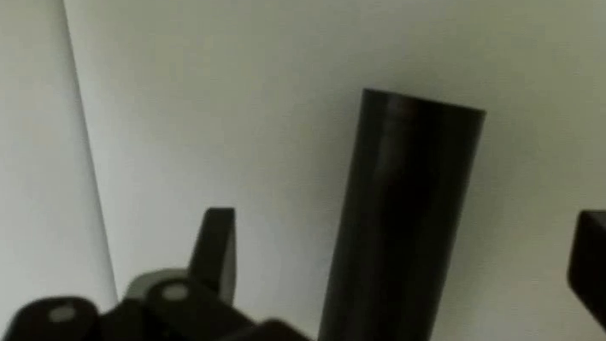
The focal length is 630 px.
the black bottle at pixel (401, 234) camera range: 21.1cm.
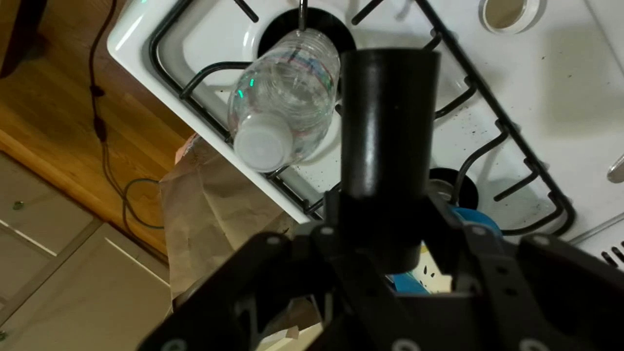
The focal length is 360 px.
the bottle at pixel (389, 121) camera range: 13.5cm.
